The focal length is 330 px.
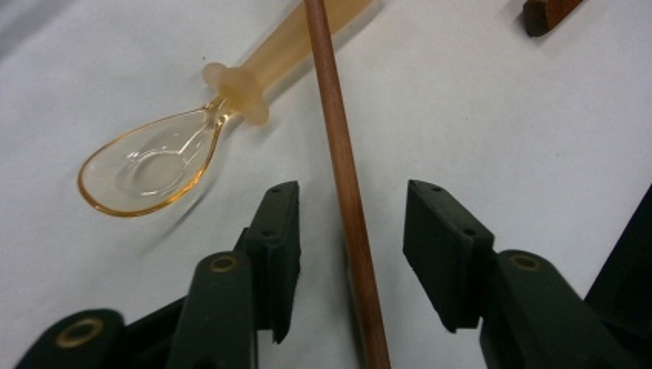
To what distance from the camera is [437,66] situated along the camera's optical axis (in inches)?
5.40

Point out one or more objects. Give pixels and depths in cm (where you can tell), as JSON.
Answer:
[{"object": "chopstick", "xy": [339, 154], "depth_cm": 9.3}, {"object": "clear amber spoon", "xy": [154, 165]}]

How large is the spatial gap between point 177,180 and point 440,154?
98 mm

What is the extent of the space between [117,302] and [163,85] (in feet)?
0.241

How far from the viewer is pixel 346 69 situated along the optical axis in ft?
0.426

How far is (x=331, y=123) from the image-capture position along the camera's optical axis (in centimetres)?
9.3

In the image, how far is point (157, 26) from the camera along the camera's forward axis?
0.390 feet

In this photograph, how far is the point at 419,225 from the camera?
8.9 centimetres

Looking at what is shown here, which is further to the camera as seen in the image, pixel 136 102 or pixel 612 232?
pixel 612 232

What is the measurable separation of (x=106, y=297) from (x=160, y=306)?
1.6 centimetres

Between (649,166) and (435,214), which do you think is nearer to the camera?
(435,214)

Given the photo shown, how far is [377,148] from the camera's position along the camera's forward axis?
127 millimetres

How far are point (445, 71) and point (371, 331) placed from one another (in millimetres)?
105

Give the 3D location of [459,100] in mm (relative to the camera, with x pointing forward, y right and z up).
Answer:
(137, 55, 35)

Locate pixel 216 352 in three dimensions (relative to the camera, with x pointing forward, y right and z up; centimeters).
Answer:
(4.7, -1.5, -2.4)

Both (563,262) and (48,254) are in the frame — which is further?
(563,262)

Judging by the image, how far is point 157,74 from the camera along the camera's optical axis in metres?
0.117

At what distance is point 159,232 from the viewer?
0.359ft
